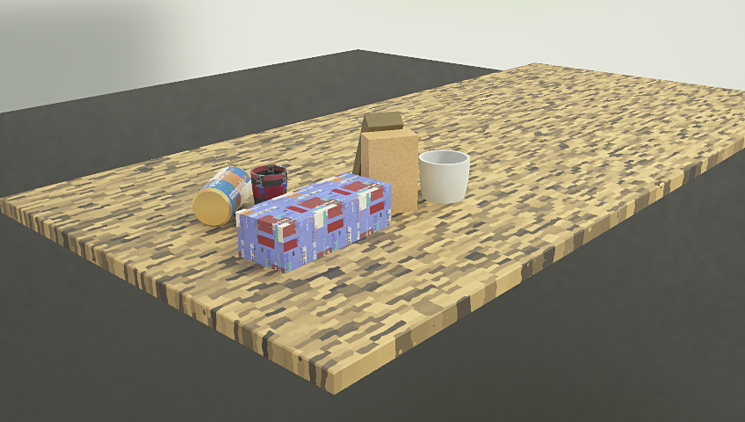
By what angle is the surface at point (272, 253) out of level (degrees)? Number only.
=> 90
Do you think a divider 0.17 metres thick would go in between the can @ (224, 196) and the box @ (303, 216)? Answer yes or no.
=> No.
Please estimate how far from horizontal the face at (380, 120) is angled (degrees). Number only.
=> 33
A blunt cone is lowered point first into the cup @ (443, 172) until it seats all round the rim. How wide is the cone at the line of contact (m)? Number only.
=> 0.08
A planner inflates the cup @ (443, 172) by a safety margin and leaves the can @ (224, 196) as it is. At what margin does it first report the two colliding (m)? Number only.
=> 0.29
